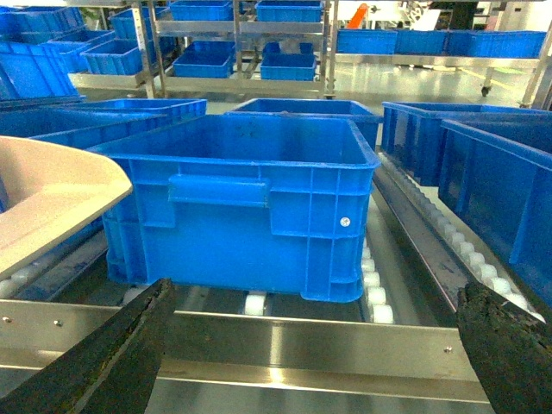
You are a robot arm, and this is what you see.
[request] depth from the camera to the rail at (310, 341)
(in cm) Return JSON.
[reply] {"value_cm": 35.4}
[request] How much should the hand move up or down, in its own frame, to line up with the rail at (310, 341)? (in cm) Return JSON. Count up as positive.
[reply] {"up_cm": -22.0}
